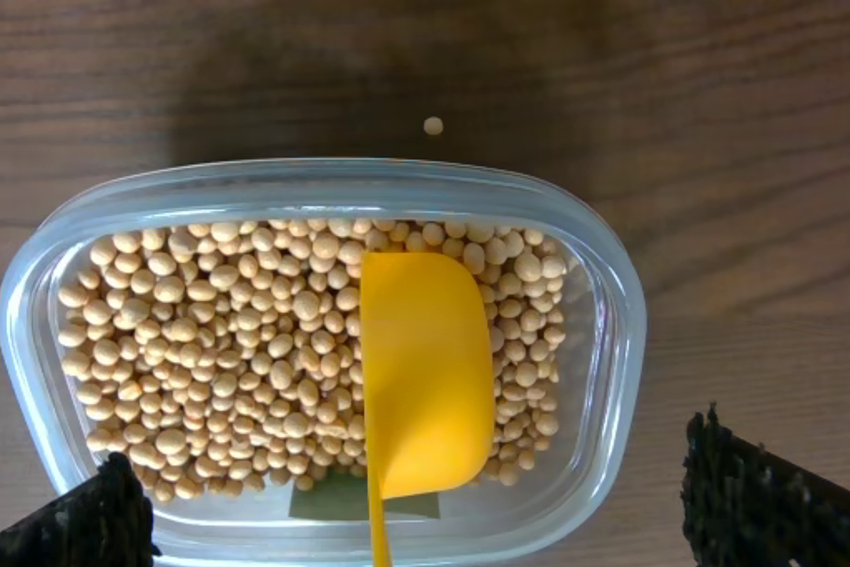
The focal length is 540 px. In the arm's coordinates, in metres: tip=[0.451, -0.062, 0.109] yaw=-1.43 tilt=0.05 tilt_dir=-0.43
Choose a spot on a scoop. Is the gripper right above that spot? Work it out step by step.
Scoop: pixel (425, 331)
Where the gripper would land: (392, 391)
Offset right in the image ≈ 0.009 m
Offset up in the image ≈ 0.012 m
Image right, in the arm's axes = (cos(yaw), sin(yaw)) = (cos(-1.43), sin(-1.43)) = (0.140, -0.990)
Image up, in the arm's axes = (-sin(yaw), cos(yaw)) = (0.990, 0.140)
Move = offset right × image right + offset up × image up = 0.009 × (0.140, -0.990) + 0.012 × (0.990, 0.140) = (0.013, -0.007) m
Target = tip + move = (0.451, -0.062) + (0.013, -0.007) = (0.464, -0.069) m
Length of the move = √(0.013² + (-0.007)²) = 0.015 m
Lined up (within 0.02 m)? 0.015 < 0.02, so yes
